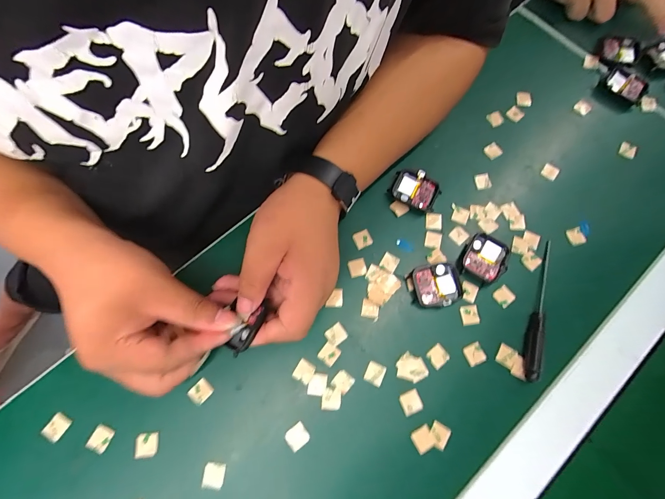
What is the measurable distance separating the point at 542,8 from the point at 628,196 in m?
0.267

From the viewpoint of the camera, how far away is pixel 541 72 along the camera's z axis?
39.3 centimetres

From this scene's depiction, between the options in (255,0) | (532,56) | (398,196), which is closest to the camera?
(255,0)

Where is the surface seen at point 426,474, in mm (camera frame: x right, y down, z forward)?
(75, 181, 262)

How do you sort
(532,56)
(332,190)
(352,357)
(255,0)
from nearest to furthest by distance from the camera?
(255,0) → (332,190) → (352,357) → (532,56)

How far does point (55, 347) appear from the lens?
0.913m

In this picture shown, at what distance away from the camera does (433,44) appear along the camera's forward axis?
0.282 metres

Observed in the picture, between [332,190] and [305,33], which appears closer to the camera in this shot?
[305,33]

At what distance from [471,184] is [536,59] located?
20.8cm

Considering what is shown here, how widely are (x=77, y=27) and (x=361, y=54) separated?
0.163m

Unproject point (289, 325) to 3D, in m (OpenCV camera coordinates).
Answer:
(-0.031, 0.054, 0.235)

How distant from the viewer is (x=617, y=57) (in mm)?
384

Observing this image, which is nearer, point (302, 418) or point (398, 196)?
point (302, 418)

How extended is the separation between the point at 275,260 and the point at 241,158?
0.090 metres

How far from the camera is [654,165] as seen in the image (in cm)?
41.6

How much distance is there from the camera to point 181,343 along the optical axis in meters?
0.231

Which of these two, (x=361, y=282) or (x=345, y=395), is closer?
(x=345, y=395)

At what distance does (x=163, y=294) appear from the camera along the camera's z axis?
233 millimetres

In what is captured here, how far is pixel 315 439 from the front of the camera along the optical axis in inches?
10.51

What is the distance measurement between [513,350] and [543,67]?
0.342m

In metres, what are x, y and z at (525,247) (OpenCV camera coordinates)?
(0.188, -0.002, 0.318)

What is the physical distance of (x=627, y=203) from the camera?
1.389ft

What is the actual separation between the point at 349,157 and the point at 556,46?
32.7 cm
